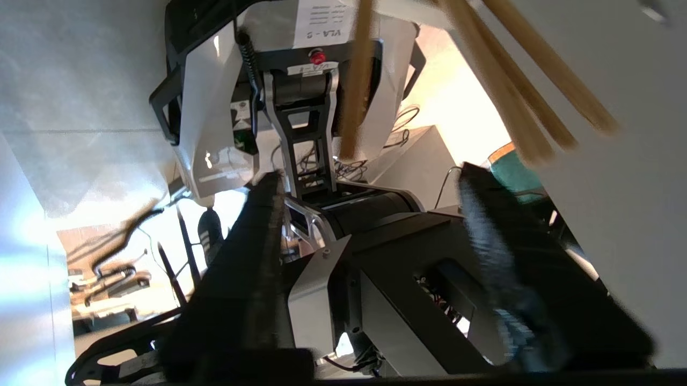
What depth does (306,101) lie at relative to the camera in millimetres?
757

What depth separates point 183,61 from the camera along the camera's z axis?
1.826 ft

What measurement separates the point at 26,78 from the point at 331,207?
2.276 feet

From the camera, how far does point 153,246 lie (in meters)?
1.60

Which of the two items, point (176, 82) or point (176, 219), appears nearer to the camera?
point (176, 82)

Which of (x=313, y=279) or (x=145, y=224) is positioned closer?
(x=313, y=279)

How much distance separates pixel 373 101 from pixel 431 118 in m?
0.78

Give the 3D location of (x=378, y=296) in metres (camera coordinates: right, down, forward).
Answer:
(0.042, 0.114, 0.409)

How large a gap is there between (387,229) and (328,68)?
35.0cm

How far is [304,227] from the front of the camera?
680mm

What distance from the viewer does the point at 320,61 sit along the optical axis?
62.2 centimetres

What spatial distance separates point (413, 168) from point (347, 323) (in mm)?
1279

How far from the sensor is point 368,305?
0.44m

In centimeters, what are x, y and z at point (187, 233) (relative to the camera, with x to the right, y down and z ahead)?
(-67.1, 15.2, 151.8)

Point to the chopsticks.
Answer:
(515, 101)

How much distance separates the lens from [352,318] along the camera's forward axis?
472 mm

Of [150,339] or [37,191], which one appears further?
[37,191]

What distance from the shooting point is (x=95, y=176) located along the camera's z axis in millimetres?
1058
